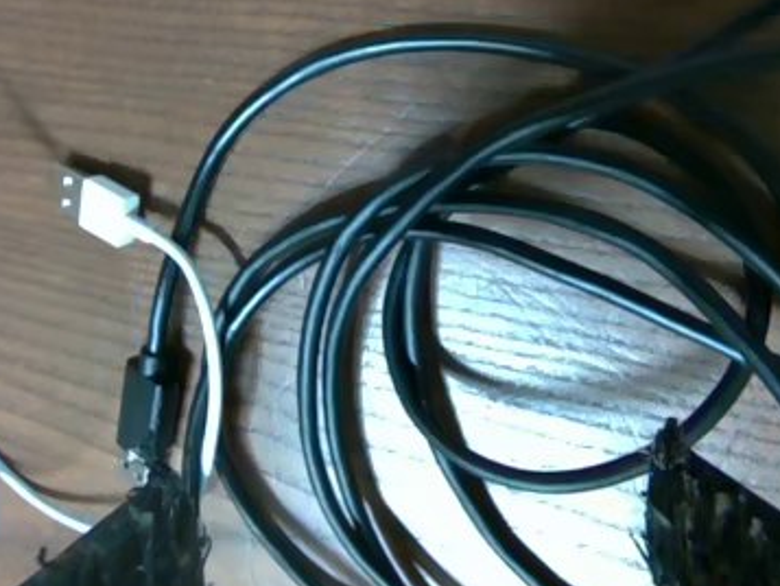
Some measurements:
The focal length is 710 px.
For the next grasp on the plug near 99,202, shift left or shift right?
Left
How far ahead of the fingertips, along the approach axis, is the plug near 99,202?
95mm
